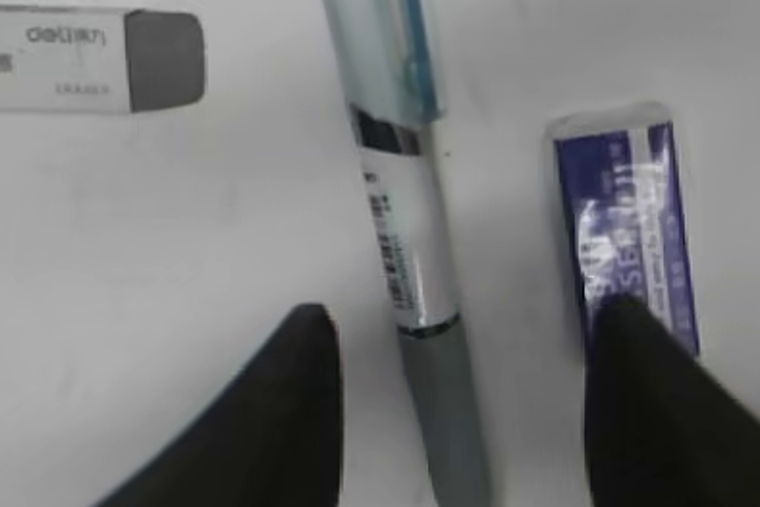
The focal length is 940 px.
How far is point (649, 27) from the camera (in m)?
0.156
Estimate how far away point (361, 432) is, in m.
0.179
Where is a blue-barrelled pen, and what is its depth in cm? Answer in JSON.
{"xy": [384, 164], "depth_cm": 15.4}
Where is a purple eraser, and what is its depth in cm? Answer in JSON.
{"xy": [625, 224], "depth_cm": 15.6}
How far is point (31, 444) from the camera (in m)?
0.180
